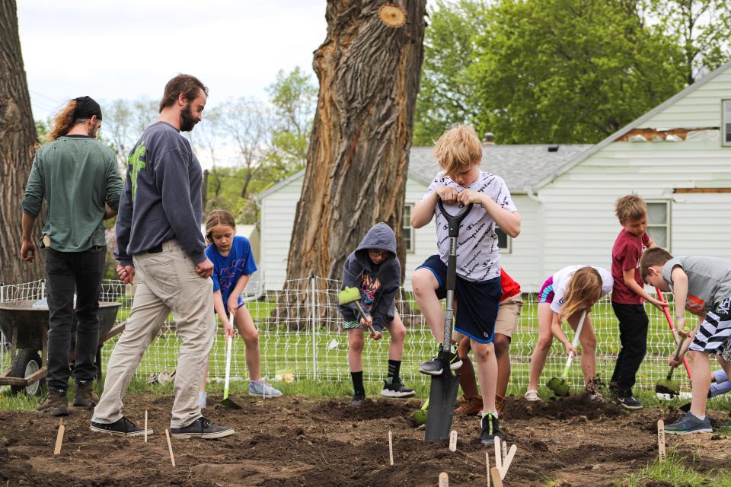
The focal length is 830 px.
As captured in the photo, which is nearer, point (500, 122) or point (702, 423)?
point (702, 423)

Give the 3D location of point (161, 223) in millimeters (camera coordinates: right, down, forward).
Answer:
(-1140, -112, 4637)

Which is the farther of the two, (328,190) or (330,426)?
(328,190)

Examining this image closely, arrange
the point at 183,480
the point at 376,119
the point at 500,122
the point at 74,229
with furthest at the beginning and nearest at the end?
the point at 500,122, the point at 376,119, the point at 74,229, the point at 183,480

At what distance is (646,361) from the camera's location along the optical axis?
8195 millimetres

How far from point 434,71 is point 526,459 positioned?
4070 cm

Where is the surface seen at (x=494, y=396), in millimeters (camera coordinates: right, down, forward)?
(704, 833, 4539)

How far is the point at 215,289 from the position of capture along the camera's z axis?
19.8 feet

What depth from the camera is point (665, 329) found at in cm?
1048

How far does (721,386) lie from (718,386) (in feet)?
0.07

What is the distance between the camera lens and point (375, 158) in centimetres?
1029

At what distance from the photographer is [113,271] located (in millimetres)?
23062

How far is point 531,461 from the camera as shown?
4.12 meters

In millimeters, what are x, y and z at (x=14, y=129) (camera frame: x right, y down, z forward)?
(-3616, -1174, 8578)

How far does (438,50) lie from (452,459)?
137 ft

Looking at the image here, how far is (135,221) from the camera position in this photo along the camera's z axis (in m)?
4.67

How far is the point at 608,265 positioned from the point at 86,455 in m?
17.0

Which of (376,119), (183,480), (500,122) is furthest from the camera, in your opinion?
(500,122)

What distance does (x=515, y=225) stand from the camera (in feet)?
14.3

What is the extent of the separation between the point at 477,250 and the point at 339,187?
5967 millimetres

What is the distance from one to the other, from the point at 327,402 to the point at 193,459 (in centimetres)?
209

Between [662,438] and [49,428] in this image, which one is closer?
[662,438]

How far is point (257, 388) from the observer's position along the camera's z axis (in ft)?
21.2
